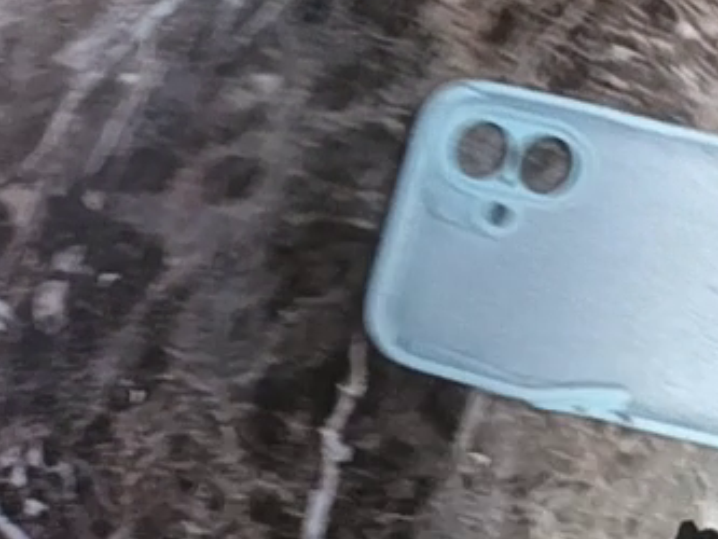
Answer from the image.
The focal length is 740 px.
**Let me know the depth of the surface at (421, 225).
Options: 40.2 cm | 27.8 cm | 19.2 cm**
19.2 cm

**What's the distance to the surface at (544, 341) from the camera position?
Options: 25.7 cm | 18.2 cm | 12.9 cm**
18.2 cm

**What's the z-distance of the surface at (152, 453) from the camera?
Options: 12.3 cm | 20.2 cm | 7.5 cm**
20.2 cm

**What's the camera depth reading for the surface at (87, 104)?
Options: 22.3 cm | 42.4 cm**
22.3 cm

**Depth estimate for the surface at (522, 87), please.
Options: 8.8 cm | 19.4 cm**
19.4 cm

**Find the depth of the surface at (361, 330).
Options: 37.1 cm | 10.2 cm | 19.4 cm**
19.4 cm

